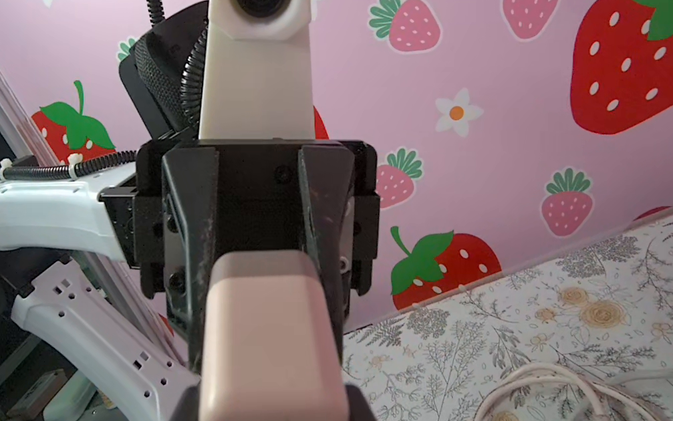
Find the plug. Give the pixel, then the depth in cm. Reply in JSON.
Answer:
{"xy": [271, 377], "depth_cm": 8.0}

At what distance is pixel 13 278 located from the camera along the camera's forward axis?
1.275 ft

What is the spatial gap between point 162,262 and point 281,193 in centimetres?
5.7

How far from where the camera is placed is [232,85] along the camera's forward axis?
0.168 m

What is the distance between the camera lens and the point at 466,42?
0.600 metres

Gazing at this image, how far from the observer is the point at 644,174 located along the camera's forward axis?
2.172ft

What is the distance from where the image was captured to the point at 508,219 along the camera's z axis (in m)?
0.696

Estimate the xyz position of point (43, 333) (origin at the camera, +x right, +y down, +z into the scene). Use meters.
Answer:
(-0.283, 0.111, 0.411)

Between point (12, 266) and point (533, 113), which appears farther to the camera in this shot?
point (533, 113)

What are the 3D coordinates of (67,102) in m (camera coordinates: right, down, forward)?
(-0.430, -0.160, 0.651)

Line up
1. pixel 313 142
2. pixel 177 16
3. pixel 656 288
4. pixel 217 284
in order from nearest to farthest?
pixel 217 284, pixel 313 142, pixel 177 16, pixel 656 288

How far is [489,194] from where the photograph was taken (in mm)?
682

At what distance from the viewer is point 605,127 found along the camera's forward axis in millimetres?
639

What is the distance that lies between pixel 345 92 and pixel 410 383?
1.172 feet

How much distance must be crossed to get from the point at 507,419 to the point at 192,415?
0.470 meters

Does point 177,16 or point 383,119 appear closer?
point 177,16

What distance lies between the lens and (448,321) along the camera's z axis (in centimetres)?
63.4

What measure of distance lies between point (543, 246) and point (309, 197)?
641 mm
